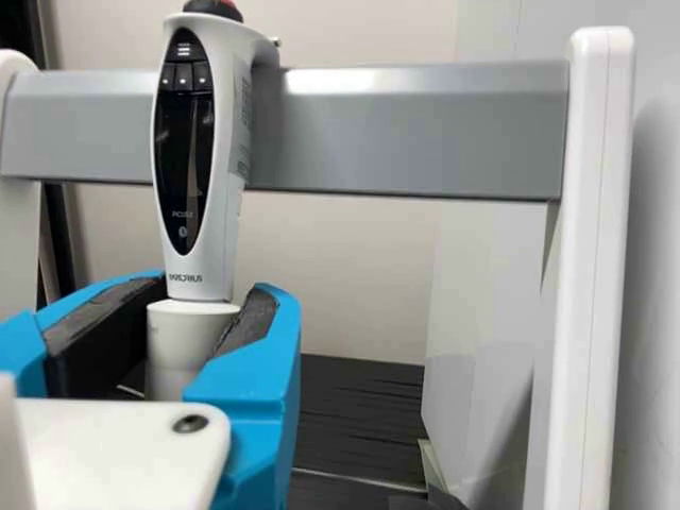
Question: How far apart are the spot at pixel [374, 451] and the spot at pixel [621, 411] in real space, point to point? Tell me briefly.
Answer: Looks like 390 mm.

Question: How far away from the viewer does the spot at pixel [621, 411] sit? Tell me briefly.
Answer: Roughly 198 mm from the viewpoint.

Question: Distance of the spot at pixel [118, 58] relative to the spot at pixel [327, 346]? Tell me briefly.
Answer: I get 615 mm.

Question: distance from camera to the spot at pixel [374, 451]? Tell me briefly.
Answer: The depth is 544 mm.

